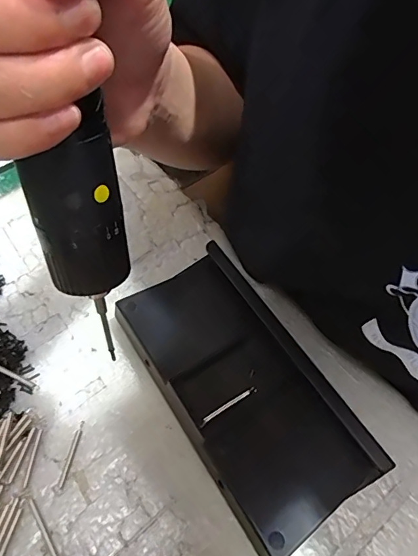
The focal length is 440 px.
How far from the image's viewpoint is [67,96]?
12.8 centimetres

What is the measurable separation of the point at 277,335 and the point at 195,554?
124mm

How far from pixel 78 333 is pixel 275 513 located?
0.522 ft

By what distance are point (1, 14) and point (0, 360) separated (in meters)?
0.22

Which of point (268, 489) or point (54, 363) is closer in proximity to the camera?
point (268, 489)

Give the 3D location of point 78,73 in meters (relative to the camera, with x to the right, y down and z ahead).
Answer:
(-0.037, -0.059, 0.127)

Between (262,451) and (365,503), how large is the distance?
2.49 inches

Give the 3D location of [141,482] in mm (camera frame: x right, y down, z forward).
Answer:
(-37, 113, 245)

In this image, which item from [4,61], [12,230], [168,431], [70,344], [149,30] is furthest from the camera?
[12,230]

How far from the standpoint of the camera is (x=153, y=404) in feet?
0.88

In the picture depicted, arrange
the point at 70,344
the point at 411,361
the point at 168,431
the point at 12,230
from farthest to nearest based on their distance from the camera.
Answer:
the point at 12,230 → the point at 70,344 → the point at 168,431 → the point at 411,361

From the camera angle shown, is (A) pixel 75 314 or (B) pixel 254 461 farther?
(A) pixel 75 314

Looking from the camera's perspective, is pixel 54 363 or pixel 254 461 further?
pixel 54 363

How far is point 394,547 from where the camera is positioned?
8.99 inches

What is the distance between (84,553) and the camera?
0.23 meters

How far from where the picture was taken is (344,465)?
23.2 cm

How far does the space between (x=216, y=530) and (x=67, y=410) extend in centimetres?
10.8

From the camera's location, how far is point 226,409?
0.24 meters

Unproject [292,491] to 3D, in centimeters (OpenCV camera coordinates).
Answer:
(4.2, 10.9, 22.7)

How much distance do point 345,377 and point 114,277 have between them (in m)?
0.17

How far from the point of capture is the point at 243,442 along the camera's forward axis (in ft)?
0.78

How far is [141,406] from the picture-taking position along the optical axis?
26.7 centimetres

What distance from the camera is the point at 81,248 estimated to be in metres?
0.17
